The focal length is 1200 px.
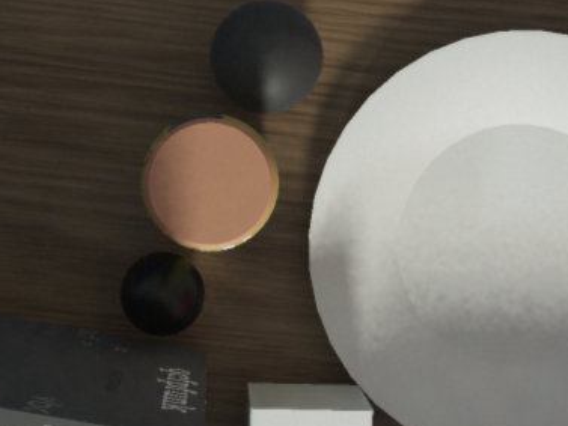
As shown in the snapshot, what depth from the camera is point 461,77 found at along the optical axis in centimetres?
61.8

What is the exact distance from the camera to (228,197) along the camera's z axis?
19.93 inches

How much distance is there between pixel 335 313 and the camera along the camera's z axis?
619 millimetres

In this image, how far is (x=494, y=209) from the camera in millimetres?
631

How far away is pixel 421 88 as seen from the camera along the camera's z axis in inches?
24.24

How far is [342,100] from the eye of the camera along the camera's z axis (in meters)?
0.627

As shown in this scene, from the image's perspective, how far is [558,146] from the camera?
0.631m

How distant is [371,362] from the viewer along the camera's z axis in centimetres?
62.2
